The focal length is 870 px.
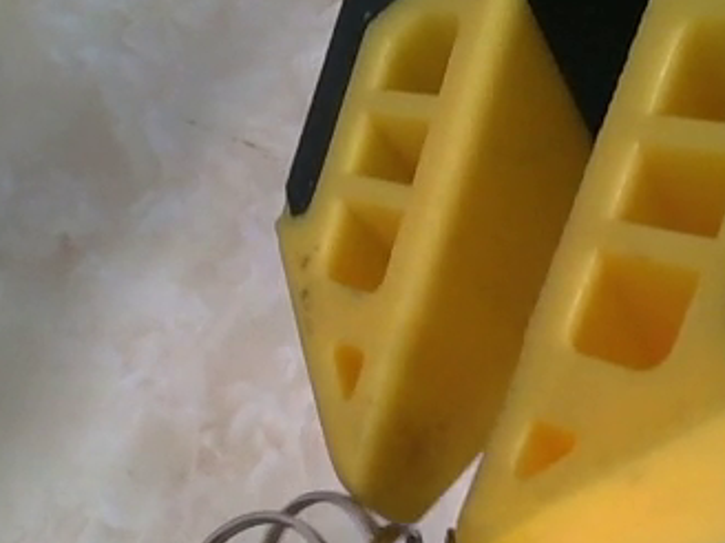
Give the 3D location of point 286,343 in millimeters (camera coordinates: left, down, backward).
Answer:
(27, 26, -317)

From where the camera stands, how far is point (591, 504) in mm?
75

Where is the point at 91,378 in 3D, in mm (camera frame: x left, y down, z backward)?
(89, 36, -299)

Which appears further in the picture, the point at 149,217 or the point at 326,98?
the point at 149,217

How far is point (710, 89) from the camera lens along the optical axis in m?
0.08

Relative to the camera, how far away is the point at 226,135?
35.4 cm

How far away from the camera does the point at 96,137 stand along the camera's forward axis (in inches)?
13.47

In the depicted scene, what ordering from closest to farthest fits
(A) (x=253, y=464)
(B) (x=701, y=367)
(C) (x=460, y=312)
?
(B) (x=701, y=367) < (C) (x=460, y=312) < (A) (x=253, y=464)

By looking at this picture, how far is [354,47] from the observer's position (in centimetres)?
11.1

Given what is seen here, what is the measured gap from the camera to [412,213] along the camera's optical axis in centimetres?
9.7

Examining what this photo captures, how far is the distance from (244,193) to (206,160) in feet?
0.07

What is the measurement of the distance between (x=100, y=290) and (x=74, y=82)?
0.296 feet

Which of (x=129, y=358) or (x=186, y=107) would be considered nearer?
(x=129, y=358)

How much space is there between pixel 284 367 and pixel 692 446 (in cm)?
24.9

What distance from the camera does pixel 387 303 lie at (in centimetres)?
9.5

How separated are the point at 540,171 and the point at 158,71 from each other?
284 millimetres

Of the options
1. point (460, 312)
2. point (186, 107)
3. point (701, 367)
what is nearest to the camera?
point (701, 367)

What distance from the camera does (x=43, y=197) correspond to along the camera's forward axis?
1.072ft

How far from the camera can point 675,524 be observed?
7.9cm

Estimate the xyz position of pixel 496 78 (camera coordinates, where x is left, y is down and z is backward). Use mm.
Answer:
(-15, -21, -97)

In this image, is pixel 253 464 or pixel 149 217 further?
pixel 149 217

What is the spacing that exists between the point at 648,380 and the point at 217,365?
0.818 ft

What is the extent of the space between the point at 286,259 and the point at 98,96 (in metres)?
0.27
